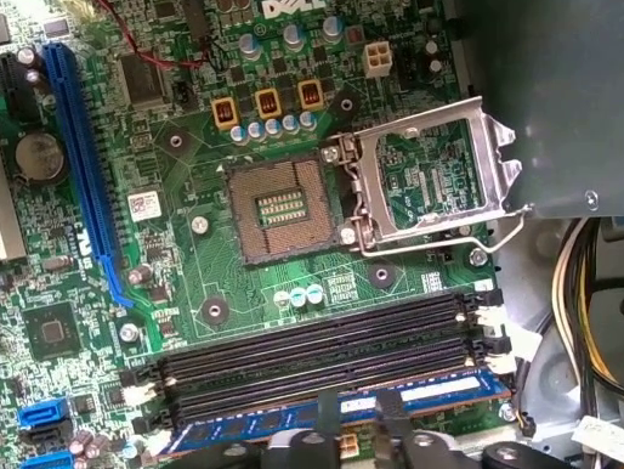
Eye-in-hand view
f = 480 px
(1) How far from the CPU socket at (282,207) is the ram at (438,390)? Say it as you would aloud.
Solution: ten centimetres
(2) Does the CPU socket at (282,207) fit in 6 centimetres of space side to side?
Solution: yes
